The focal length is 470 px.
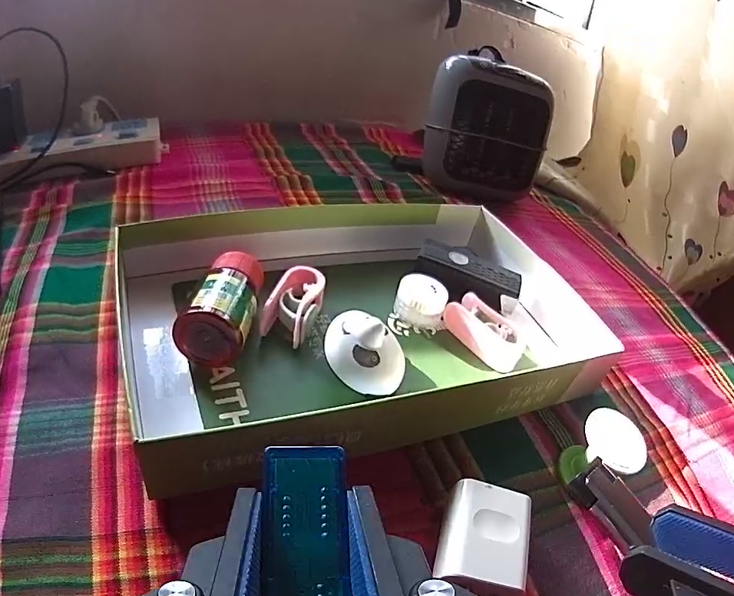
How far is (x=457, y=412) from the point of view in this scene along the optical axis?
188mm

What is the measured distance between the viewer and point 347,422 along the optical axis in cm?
15.9

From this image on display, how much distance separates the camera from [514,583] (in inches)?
5.16

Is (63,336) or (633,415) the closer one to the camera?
(63,336)

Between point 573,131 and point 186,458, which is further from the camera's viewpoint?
point 573,131

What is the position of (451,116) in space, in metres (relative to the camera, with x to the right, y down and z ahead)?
(0.076, -0.160, 0.391)

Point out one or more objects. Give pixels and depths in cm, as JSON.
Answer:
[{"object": "translucent blue lighter", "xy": [305, 541], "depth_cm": 10.5}, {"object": "pink clip", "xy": [294, 303], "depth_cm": 22.9}, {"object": "red-capped jar", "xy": [221, 315], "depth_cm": 18.5}, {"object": "green box", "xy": [378, 430], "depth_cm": 17.1}, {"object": "white disc", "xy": [367, 357], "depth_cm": 19.9}, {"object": "small white round case", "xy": [421, 297], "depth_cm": 24.6}]

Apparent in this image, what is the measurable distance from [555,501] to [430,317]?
112mm

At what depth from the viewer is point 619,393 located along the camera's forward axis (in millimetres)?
254

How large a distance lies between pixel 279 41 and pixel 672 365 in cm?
48.0

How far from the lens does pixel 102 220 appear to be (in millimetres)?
285

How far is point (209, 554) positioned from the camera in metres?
0.083

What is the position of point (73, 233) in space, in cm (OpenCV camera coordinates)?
(-19.0, -5.0, 26.8)

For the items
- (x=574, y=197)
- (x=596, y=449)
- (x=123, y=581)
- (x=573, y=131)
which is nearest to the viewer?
(x=123, y=581)

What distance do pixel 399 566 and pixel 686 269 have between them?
0.630 meters

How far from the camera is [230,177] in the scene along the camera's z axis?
1.221 ft

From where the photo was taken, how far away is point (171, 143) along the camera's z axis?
1.406 ft

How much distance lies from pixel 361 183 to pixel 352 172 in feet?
0.130
